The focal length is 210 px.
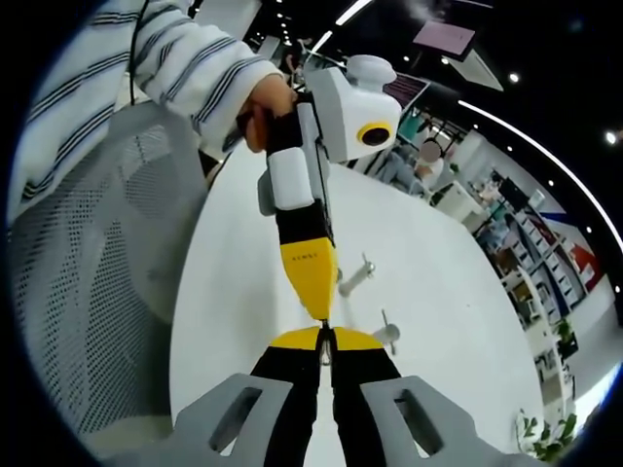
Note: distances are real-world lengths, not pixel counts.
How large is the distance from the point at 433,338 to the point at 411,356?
0.076 m

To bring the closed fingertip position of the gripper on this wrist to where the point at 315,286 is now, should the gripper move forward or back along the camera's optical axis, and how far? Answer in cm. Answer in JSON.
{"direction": "back", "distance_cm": 2.3}

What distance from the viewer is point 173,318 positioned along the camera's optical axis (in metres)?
0.151

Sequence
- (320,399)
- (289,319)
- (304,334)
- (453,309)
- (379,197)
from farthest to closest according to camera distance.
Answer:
(379,197) > (453,309) > (289,319) > (320,399) > (304,334)

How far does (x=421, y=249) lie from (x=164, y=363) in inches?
21.10

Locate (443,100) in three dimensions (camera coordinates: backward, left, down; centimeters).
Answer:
(-130.2, -108.9, -123.0)

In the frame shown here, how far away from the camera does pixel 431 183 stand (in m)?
2.023

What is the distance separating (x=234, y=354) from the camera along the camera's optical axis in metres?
0.159

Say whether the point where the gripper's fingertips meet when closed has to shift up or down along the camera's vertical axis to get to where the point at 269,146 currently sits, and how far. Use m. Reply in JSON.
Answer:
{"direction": "up", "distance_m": 0.116}

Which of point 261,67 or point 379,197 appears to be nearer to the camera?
point 261,67

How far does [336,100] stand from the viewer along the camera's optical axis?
0.353 feet

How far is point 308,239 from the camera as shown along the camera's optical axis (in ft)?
0.336

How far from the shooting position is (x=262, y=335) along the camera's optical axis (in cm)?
18.6

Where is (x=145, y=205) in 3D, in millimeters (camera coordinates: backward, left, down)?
(-153, 182, -33)

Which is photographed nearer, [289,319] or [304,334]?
[304,334]

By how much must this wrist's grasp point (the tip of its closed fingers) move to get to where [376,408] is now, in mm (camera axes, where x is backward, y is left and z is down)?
(83, -11, -13)

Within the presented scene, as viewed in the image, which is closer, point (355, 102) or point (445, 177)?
point (355, 102)

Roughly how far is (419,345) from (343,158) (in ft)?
0.932

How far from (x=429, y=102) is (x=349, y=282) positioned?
1.984 m

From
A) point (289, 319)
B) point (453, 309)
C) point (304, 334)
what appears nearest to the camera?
point (304, 334)

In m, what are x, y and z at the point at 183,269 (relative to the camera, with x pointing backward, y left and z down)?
(-0.190, 0.153, 0.034)

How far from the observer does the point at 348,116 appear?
0.390 feet

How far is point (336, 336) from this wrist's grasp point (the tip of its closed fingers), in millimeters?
25

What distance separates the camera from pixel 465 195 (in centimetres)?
272.7

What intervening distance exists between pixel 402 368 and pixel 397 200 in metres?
0.525

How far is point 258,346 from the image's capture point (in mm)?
176
